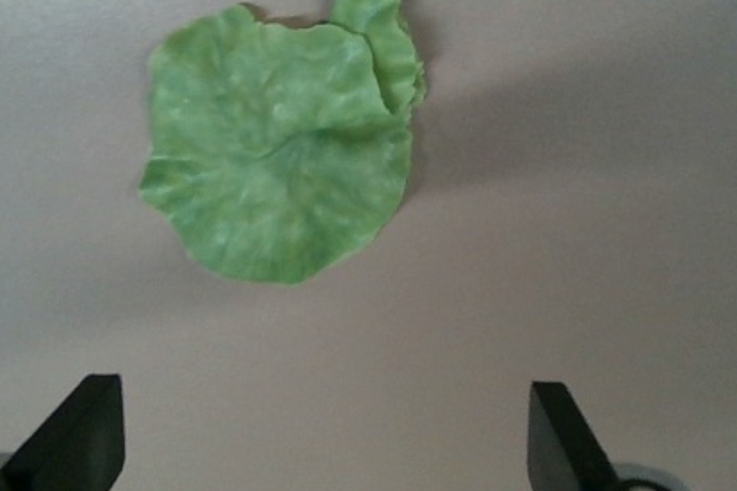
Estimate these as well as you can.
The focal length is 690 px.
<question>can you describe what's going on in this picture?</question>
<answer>a green, leafy-looking piece that resembles lettuce is lying on a plain greyish-beige surface. two dark gripper fingers poke in from the bottom corners, and they aren't holding anything.</answer>
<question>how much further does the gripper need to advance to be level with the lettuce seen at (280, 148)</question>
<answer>104 mm.</answer>
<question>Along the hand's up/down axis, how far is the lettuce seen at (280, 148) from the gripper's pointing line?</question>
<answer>55 mm up.</answer>
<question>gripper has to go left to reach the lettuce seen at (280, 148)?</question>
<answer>Yes.</answer>
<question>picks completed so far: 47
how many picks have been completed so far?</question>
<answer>47 picks</answer>
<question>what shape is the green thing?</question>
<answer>it's roughly round with wavy, uneven edges.</answer>
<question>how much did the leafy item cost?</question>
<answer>can't tell from the photo</answer>
